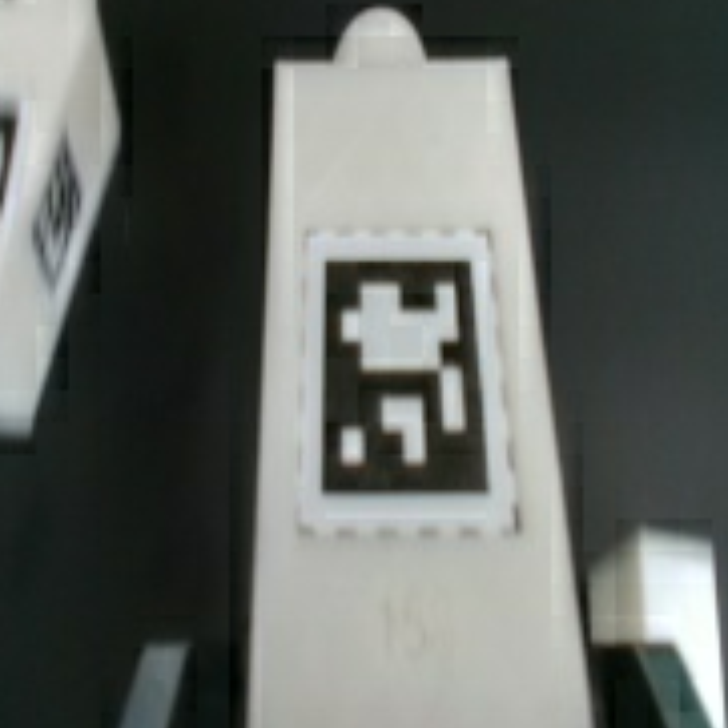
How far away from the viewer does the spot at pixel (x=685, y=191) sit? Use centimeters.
Approx. 23.4 cm.
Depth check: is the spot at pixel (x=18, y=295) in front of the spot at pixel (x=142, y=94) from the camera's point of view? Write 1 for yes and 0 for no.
1
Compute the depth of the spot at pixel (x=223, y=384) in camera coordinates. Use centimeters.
Approx. 19.2 cm.
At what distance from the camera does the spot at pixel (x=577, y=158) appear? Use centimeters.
Approx. 23.1 cm.
